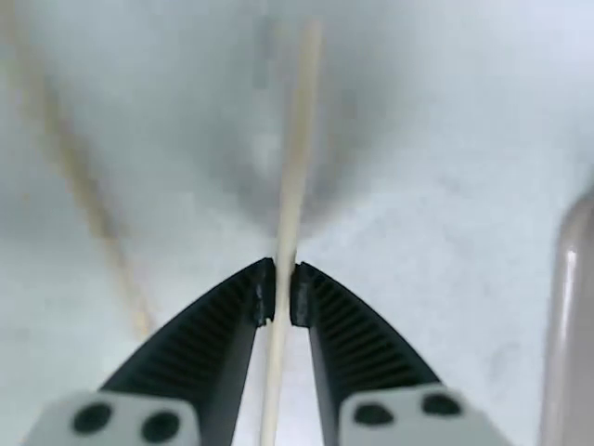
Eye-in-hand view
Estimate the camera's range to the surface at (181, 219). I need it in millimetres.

Approximately 132 millimetres.

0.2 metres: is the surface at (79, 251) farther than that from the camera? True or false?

False

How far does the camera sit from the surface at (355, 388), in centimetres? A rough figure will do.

About 8 centimetres.

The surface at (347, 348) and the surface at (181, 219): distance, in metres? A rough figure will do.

It's about 0.07 metres.

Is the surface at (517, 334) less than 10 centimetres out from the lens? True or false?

False

